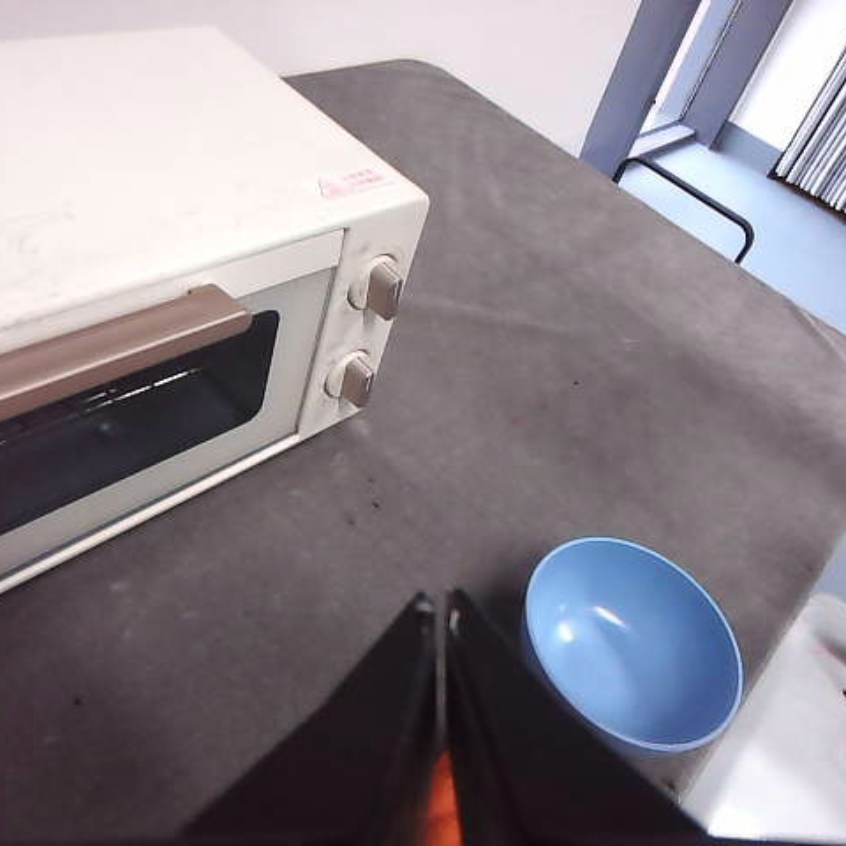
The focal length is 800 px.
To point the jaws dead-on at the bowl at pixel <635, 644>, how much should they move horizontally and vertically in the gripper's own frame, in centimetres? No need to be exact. Go 13cm right and 24cm down.
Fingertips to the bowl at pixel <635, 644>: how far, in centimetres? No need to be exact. 42cm.
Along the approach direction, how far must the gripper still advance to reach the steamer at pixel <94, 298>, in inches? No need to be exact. 8in ahead.
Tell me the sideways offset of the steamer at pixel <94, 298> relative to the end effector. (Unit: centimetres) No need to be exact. For the steamer at pixel <94, 298>: 14cm left.
